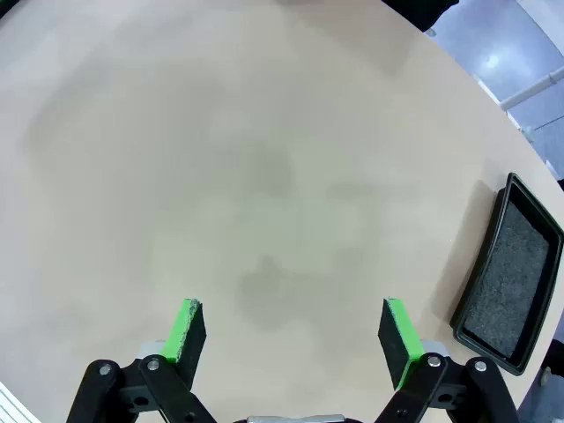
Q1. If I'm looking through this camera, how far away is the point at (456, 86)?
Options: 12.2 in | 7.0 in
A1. 12.2 in

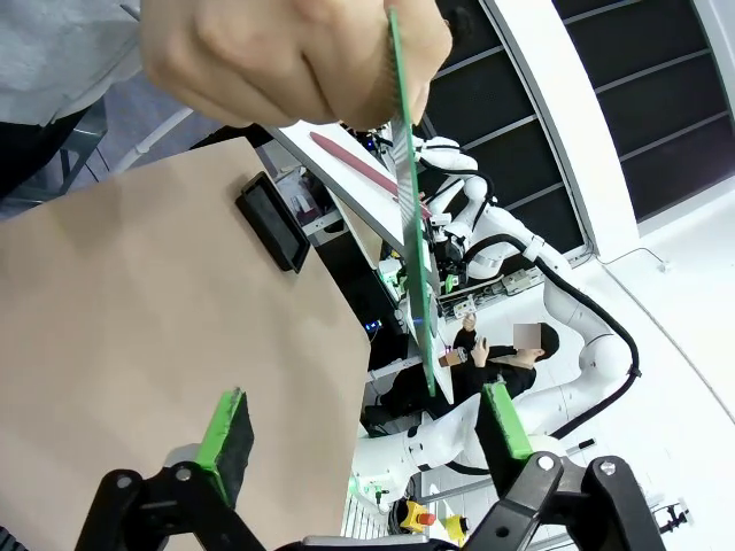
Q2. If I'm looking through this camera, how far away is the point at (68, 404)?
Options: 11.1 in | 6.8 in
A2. 11.1 in

